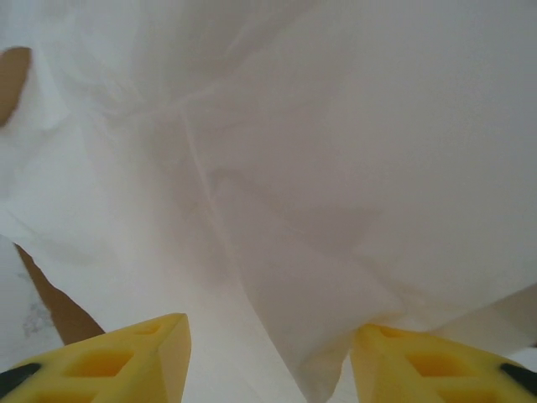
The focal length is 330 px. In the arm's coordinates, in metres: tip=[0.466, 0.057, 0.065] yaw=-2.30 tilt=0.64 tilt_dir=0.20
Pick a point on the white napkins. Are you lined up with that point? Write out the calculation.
White napkins: pixel (277, 151)
Where the gripper would land if it went straight down: (285, 317)
Error right in the picture: about -0.005 m
Error up in the picture: about 0.051 m
Picture right, in the arm's axes = (cos(yaw), sin(yaw)) = (cos(-2.30), sin(-2.30)) = (-0.666, -0.746)
Picture up, in the arm's axes = (-sin(yaw), cos(yaw)) = (0.746, -0.666)
Move = error right * picture right + error up * picture up = -0.005 * (-0.666, -0.746) + 0.051 * (0.746, -0.666) = (0.041, -0.030) m
Target = tip + move = (0.466, 0.057) + (0.041, -0.030) = (0.507, 0.027) m
Distance to move = sqrt(0.041^2 + (-0.030)^2) = 0.051 m
Lined up (within 0.02 m)? 0.051 >= 0.02, so no
